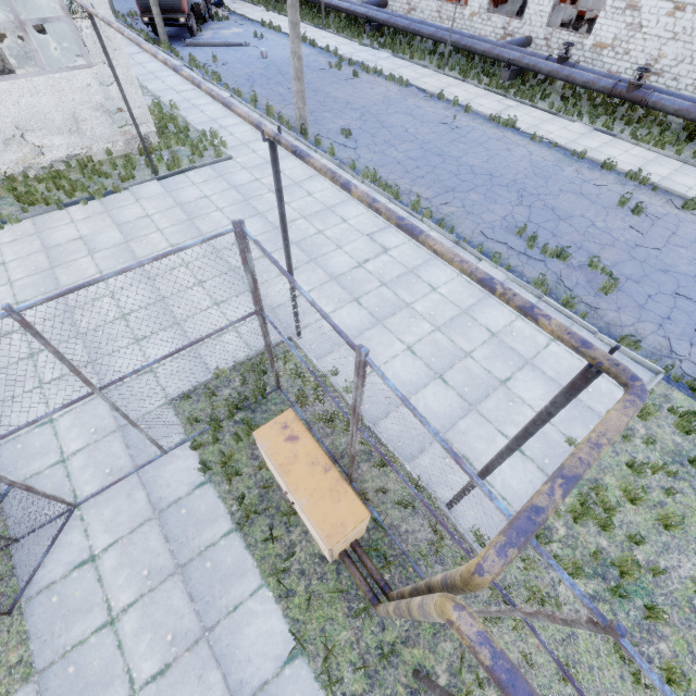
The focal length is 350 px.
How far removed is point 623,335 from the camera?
8703 mm

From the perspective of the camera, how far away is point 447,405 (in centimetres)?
740

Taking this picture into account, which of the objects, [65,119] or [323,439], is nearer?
[323,439]

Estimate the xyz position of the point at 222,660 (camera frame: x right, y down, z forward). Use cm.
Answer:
(-176, 438, 488)

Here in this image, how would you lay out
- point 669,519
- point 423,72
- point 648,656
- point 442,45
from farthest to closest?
point 442,45
point 423,72
point 669,519
point 648,656

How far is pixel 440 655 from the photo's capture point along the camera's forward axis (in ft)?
16.3

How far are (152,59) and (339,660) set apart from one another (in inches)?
1172

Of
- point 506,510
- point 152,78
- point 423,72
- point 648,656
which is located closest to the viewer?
point 506,510

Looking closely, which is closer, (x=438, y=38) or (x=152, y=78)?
(x=152, y=78)

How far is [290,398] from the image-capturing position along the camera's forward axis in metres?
7.40

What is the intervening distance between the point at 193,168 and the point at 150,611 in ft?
44.9

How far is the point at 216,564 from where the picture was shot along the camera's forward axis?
5562 mm

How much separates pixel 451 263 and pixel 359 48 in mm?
28399

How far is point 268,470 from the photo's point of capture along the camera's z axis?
635 centimetres

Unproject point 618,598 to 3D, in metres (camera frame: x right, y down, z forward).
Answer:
(4.21, 3.91, 5.43)

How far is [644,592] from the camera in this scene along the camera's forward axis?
5484 millimetres

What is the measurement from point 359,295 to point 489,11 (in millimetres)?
26695

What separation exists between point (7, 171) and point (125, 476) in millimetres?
12871

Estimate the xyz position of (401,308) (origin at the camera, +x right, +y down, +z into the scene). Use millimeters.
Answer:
(1404, -1035, 9078)

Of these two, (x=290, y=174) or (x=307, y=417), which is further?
(x=290, y=174)

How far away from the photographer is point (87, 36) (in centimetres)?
1123

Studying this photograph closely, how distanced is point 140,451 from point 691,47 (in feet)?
94.1

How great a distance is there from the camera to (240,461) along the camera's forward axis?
657cm
